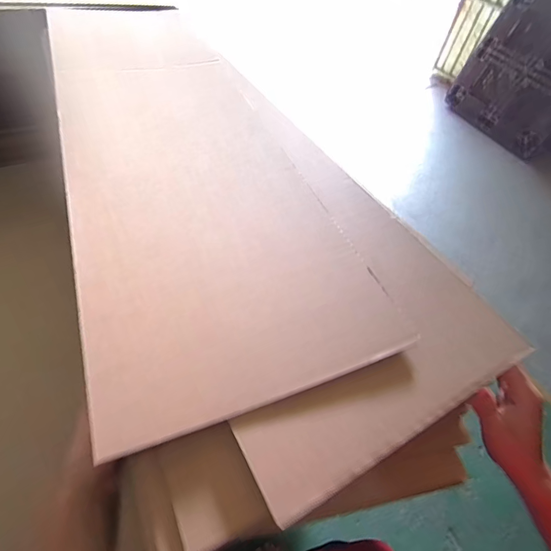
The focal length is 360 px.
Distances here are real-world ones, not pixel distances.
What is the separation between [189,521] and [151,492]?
0.034m

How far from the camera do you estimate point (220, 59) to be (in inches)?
26.38

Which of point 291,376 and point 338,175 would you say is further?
point 338,175

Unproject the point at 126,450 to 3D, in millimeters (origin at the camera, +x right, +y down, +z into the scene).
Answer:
(-105, 123, 251)

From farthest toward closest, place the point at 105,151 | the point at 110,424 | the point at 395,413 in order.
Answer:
the point at 105,151, the point at 395,413, the point at 110,424

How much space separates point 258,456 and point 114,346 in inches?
5.78

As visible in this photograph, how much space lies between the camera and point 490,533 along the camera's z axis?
1.270 m

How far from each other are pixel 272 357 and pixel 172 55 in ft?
2.154

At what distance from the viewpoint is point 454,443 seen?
1.088ft

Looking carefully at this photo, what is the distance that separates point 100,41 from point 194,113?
314 mm

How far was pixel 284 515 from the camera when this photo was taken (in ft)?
0.816

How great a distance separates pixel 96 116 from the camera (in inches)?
20.06

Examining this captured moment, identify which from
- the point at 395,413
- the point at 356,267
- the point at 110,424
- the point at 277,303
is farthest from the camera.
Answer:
the point at 356,267

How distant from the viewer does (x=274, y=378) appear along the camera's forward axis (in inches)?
12.07

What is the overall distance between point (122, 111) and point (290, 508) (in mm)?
554

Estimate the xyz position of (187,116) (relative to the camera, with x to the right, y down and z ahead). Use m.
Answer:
(-0.139, -0.250, 0.556)

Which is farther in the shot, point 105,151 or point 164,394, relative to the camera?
point 105,151

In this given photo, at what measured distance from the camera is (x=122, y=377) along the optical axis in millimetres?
282

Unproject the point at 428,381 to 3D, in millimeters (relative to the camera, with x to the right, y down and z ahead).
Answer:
(139, 96, 327)

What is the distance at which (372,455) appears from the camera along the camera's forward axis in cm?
28.5

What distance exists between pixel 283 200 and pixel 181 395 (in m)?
0.269

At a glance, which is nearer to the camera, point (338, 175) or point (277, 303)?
point (277, 303)

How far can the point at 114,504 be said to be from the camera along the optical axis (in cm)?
28.8
